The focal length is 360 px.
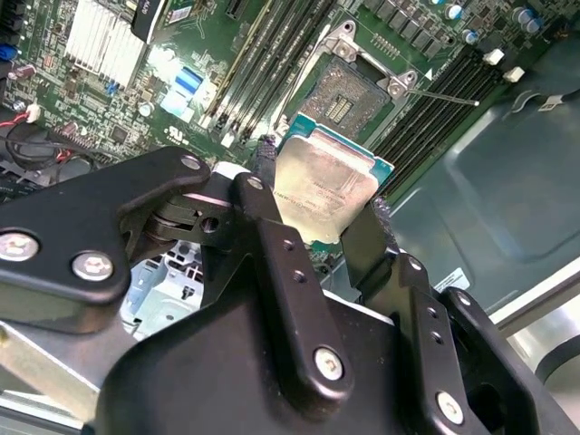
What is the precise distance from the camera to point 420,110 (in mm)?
262

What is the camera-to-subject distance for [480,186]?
237mm

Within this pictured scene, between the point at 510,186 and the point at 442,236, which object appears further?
the point at 442,236

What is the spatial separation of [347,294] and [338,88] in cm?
16.8

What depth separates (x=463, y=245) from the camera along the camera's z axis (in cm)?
22.3

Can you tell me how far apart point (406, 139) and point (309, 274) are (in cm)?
22.4

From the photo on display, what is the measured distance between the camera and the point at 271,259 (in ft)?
0.259

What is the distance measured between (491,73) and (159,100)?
0.235 m

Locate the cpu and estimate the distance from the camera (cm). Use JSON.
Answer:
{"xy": [326, 187], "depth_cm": 14.4}

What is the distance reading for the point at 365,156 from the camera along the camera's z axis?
0.142 m

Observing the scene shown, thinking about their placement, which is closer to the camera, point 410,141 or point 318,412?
point 318,412

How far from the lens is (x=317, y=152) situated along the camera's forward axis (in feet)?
0.448

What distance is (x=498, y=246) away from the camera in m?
0.199

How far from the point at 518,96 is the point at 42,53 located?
332mm

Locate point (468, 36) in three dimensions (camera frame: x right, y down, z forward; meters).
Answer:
(0.116, -0.115, 0.229)

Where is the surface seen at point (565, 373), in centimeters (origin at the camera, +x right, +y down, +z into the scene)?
(22.9, 13.1, 29.4)

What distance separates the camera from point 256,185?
0.111m

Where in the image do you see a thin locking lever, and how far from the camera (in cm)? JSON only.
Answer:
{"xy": [444, 96], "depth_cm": 25.6}

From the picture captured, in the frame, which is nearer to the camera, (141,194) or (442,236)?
(141,194)
